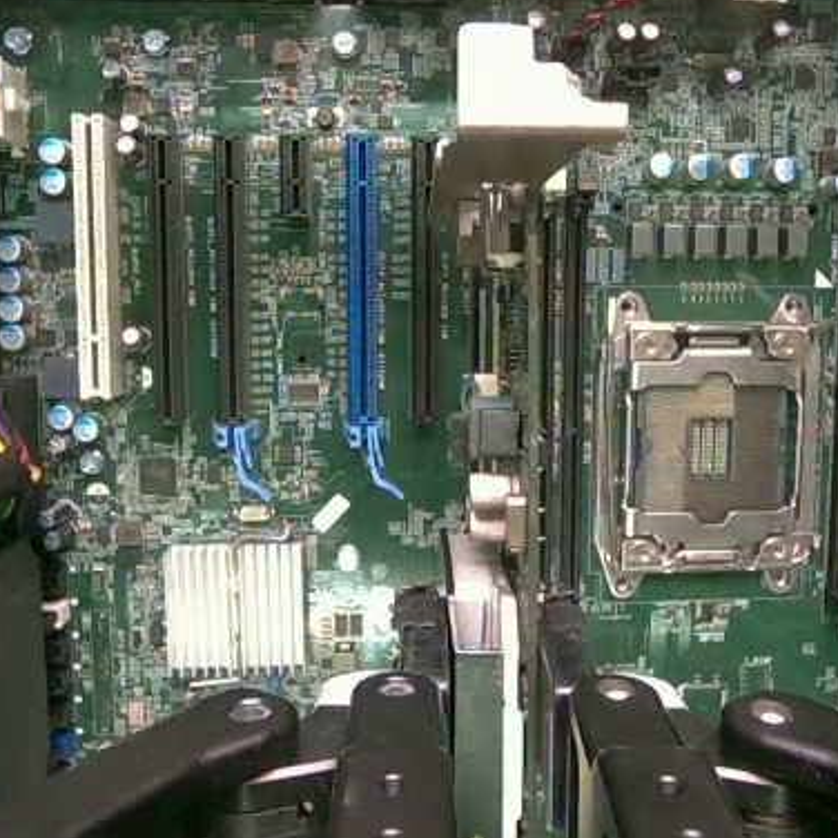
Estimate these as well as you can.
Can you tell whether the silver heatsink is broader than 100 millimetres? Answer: no
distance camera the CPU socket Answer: 290 millimetres
